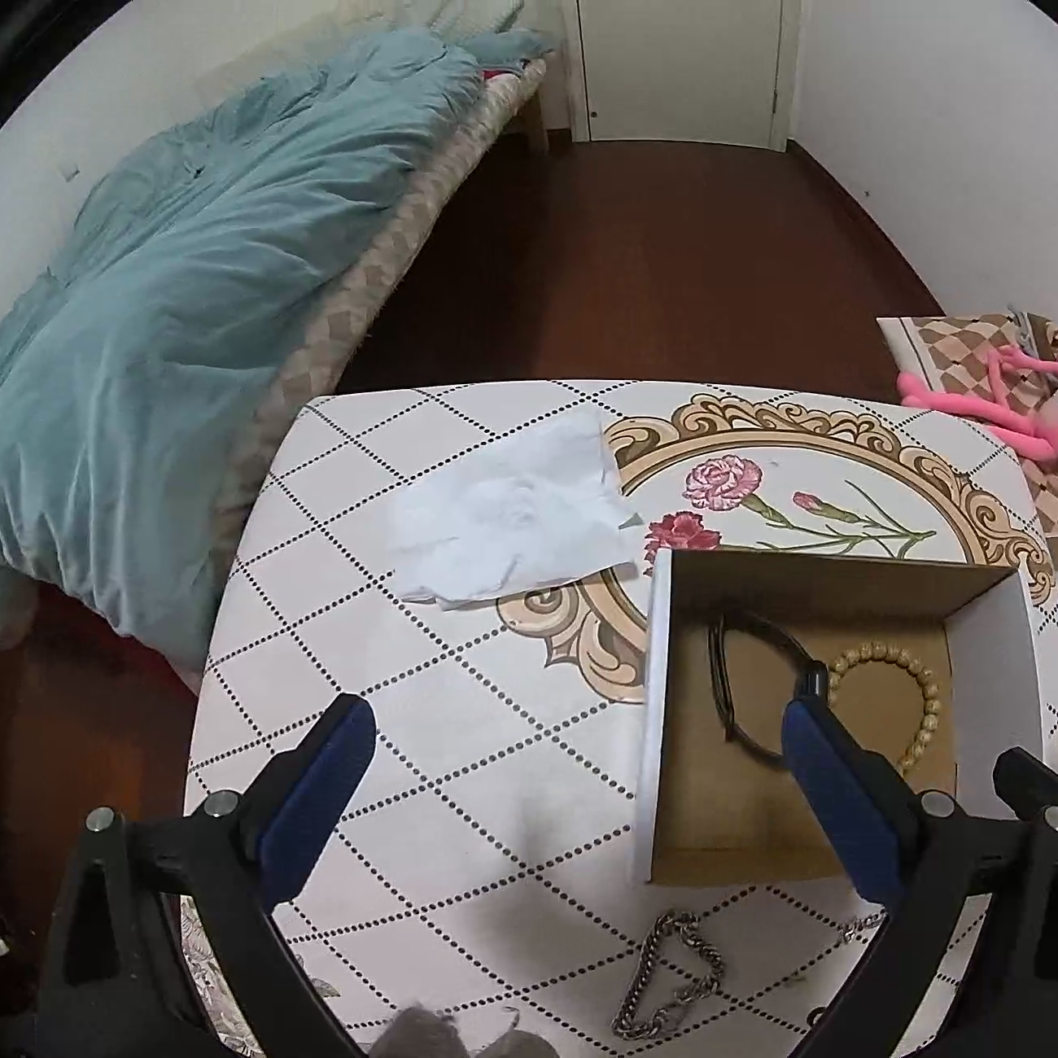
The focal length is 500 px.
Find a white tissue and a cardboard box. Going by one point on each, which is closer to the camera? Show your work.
White tissue: pixel (529, 512), depth ≈ 26.7 cm
Cardboard box: pixel (719, 817), depth ≈ 19.7 cm
Comparison: 19.7 < 26.7
Closer to the camera: cardboard box
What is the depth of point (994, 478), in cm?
26.2
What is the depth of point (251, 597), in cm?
26.6
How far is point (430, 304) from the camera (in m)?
1.07
